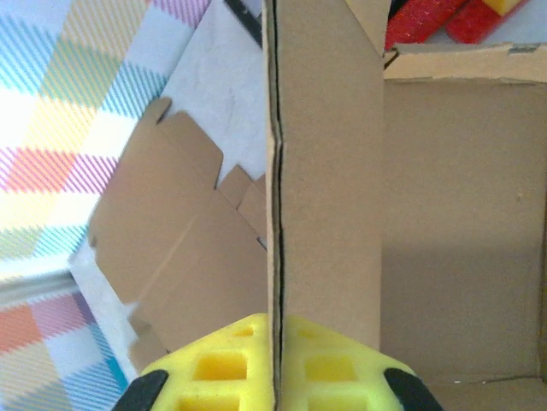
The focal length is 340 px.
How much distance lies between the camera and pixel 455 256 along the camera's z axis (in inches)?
10.46

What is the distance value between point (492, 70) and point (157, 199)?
19.03 inches

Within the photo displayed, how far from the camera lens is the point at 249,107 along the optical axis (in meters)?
0.460

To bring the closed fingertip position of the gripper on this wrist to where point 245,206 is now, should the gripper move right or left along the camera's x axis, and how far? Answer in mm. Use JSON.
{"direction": "left", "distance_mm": 35}

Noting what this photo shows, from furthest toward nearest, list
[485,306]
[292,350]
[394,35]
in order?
[394,35] > [485,306] > [292,350]

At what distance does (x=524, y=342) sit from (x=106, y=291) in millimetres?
655

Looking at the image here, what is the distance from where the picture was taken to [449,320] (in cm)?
27.6

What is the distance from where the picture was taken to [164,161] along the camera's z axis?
0.547 meters

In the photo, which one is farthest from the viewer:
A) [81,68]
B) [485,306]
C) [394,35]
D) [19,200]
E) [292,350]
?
[19,200]

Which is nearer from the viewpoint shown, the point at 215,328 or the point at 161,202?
the point at 215,328

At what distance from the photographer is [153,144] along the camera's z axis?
0.558 meters

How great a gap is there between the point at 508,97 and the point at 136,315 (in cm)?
61.7

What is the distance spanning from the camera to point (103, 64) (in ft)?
1.534

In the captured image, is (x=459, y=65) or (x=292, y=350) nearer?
(x=292, y=350)

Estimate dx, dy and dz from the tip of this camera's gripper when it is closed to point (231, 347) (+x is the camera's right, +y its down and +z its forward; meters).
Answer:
(-0.010, -0.005, -0.020)

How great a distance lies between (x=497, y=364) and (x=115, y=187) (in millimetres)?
611

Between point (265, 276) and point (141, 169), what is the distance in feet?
0.967

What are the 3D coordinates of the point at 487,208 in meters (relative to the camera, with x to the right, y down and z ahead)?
(0.170, 0.001, 0.260)

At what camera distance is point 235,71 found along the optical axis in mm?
472

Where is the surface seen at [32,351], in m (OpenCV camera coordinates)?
(-0.445, 0.271, 0.623)

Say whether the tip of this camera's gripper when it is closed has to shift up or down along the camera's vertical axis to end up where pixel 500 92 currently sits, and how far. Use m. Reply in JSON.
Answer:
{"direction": "up", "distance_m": 0.118}

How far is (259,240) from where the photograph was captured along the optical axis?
45.9cm

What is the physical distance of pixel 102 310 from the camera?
66.4 centimetres

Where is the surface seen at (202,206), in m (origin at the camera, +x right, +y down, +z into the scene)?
(-0.102, 0.000, 0.509)

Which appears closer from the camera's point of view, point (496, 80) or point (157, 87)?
point (496, 80)

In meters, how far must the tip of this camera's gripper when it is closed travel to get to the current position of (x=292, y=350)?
0.023

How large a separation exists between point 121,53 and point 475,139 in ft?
1.502
